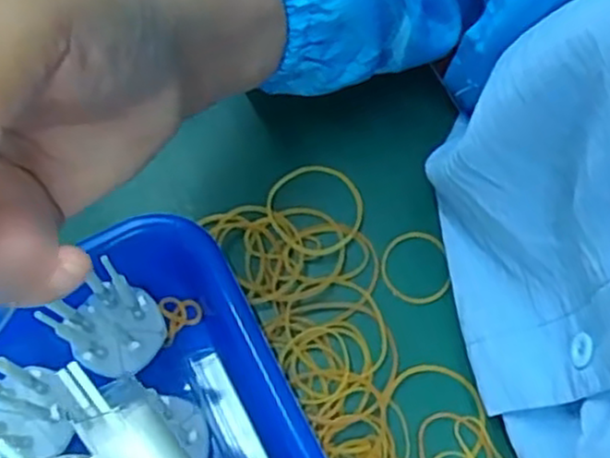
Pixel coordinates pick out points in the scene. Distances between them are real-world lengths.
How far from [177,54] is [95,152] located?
4.2 cm

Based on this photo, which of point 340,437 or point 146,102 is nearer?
point 146,102

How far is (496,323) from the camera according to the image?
300mm

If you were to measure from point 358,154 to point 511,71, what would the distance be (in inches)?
5.33

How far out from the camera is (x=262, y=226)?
34.1 centimetres

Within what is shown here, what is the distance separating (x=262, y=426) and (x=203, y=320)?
5.2 centimetres

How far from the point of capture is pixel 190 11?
244 mm

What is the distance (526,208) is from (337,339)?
105 millimetres

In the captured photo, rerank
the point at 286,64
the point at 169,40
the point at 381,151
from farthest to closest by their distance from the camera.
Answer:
the point at 381,151 → the point at 286,64 → the point at 169,40

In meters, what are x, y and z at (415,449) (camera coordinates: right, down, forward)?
(0.046, 0.092, 0.305)

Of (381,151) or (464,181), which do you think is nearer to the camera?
(464,181)

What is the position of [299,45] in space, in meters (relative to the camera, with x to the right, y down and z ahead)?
(-0.002, -0.073, 0.293)

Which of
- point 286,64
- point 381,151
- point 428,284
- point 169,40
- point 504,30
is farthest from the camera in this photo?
point 381,151

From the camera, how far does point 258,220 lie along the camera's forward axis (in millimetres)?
342

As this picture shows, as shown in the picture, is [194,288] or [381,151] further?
[381,151]

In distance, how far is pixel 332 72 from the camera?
1.033 ft

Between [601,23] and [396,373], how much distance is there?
17.2 cm

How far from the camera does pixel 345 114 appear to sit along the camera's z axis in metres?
0.36

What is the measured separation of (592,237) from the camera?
0.23 metres

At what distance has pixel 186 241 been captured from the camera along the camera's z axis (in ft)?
1.05

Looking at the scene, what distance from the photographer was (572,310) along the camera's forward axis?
0.27 m

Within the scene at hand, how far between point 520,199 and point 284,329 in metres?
0.12

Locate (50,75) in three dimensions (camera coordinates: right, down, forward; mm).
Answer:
(-66, -40, 195)
